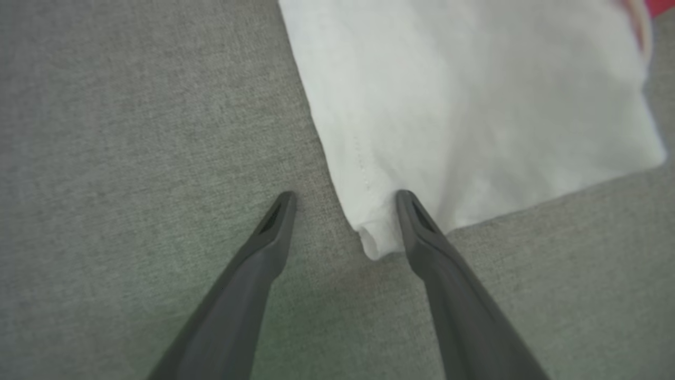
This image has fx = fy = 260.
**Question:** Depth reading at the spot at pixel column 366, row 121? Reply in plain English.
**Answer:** That's 98 millimetres.

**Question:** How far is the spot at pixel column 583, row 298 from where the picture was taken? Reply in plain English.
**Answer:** About 108 millimetres from the camera.

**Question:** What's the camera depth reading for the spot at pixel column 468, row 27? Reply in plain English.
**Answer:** The depth is 103 millimetres.

